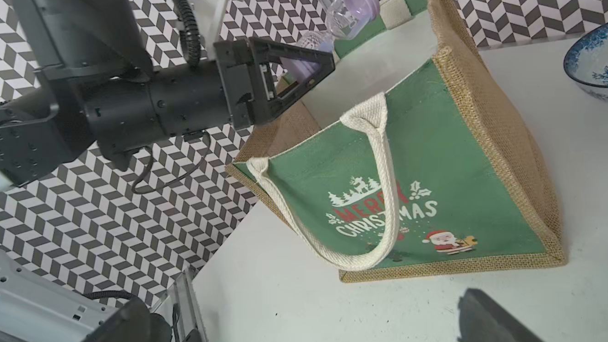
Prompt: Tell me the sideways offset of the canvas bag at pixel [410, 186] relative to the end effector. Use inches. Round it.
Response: Right by 4 inches

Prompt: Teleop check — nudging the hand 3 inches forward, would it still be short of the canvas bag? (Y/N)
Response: Y

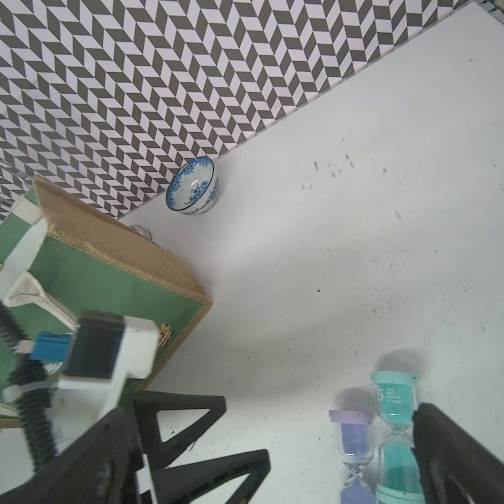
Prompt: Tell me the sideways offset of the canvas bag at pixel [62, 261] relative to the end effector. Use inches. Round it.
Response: Left by 8 inches

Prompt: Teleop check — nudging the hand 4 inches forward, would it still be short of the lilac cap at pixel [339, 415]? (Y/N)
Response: Y

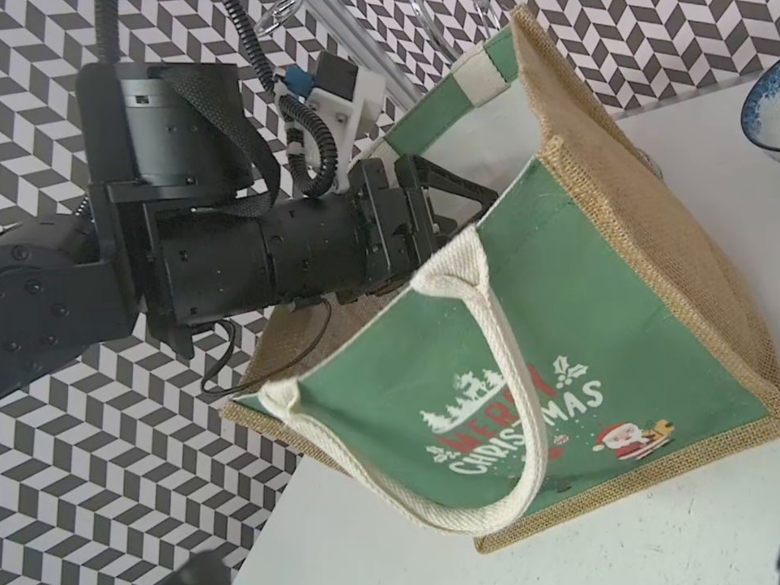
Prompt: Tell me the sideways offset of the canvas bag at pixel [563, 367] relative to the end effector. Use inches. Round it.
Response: Right by 2 inches

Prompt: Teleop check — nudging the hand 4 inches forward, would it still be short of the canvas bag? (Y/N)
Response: Y

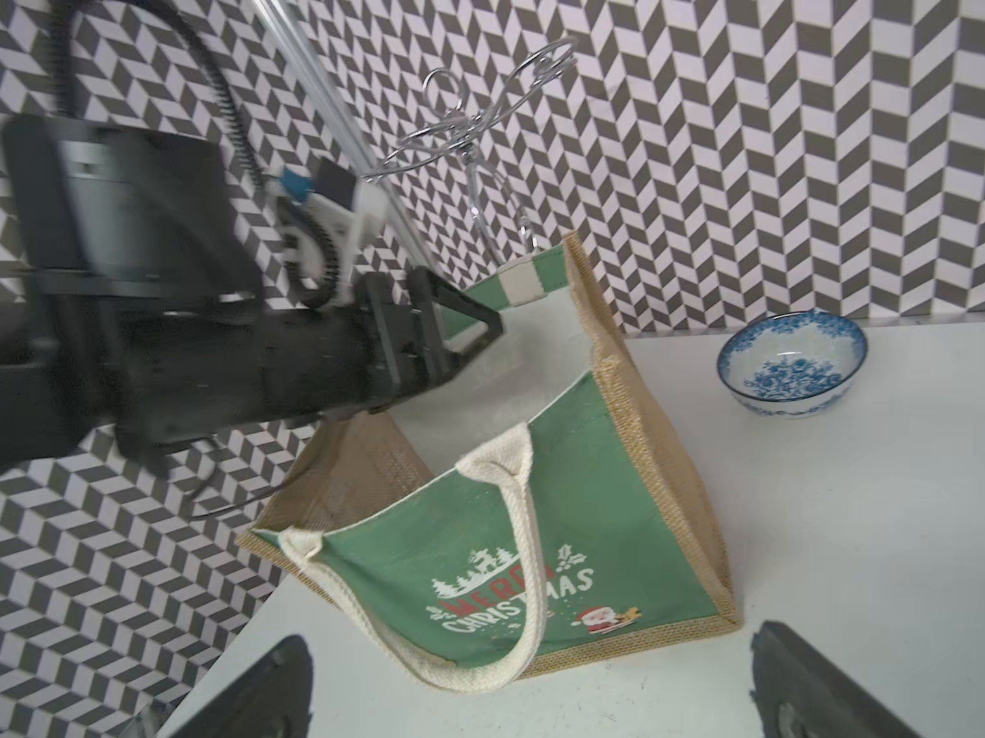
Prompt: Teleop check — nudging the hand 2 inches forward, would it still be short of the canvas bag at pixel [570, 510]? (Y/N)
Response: Y

